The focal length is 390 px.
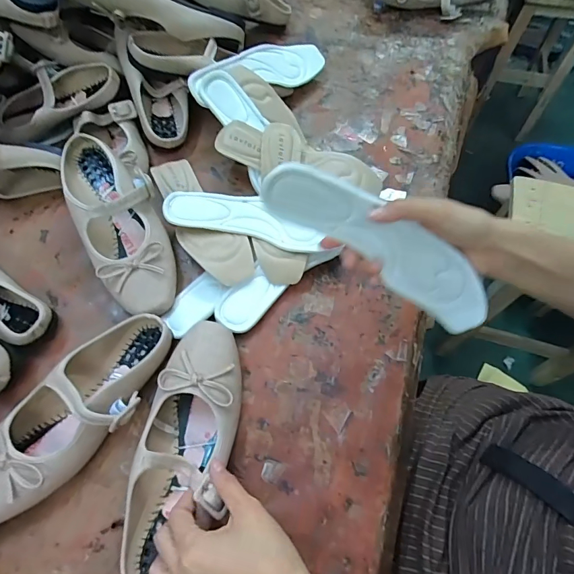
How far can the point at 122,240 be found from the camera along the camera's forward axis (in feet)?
1.593

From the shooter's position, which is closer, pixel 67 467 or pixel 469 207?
pixel 469 207

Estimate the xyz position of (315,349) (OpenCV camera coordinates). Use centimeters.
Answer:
(3.3, 7.2, 44.1)

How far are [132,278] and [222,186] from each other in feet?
0.624

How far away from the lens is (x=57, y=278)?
48.3 cm

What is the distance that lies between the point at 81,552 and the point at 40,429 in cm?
12.4

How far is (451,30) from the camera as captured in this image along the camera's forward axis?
2.199 feet

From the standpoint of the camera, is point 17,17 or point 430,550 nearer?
point 430,550

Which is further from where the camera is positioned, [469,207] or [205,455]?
[205,455]

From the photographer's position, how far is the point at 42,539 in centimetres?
36.0

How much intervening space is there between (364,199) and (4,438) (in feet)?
1.298

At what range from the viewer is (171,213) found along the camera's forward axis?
0.479 meters

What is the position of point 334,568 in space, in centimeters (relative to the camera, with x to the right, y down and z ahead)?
(4.3, 25.4, 34.8)

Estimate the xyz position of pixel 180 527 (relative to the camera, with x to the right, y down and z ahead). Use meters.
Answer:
(-0.084, 0.188, 0.302)

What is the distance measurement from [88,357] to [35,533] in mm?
166

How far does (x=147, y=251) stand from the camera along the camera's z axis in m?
0.451

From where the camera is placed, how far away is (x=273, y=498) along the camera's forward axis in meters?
0.374

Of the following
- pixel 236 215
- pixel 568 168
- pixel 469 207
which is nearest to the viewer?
pixel 469 207

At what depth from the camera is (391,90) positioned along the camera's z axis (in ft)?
2.041

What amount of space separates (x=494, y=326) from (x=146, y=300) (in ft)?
2.898

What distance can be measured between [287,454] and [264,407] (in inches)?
2.07

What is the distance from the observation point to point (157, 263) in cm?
45.3

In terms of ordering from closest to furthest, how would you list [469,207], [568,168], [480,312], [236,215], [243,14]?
[469,207] → [480,312] → [236,215] → [243,14] → [568,168]
